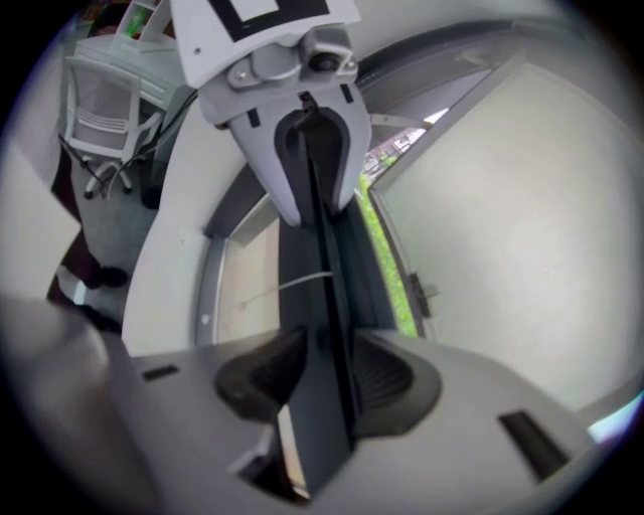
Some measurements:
Question: What's the camera depth reading for the rail near (317, 220)? [millimetres] Roughly is fine. Answer in a sentence.
Answer: By my estimate, the rail near (317, 220) is 151 millimetres from the camera.

Question: Between pixel (406, 240) and the rail near (317, 220), what's the distance? [millimetres] Roughly is fine. Answer in a sentence.
Answer: Pixel (406, 240) and the rail near (317, 220) sit about 354 millimetres from each other.

Question: Pixel (379, 314) and pixel (194, 324): which is further from the camera? Answer in a sentence.
Answer: Between pixel (379, 314) and pixel (194, 324), the greater distance from the camera belongs to pixel (194, 324).

Question: How much distance separates the camera from pixel (441, 249)? [millimetres] Roughly is fine. Answer in a sentence.
Answer: From where the picture was taken, pixel (441, 249) is about 321 millimetres away.

Question: How far from the camera would you say pixel (410, 269) is? [millimetres] Roughly is fine. Answer in a sentence.
Answer: The camera is separated from pixel (410, 269) by 369 millimetres.

Question: Let me know the depth of pixel (383, 197). [millimetres] Roughly is fine. Answer in a sentence.
Answer: Relative to the camera, pixel (383, 197) sits at a depth of 514 millimetres.

Question: Distance between pixel (383, 197) and pixel (194, 324) please
[millimetres] Roughly is fine. Answer in a sentence.
Answer: The straight-line distance between pixel (383, 197) and pixel (194, 324) is 906 millimetres.

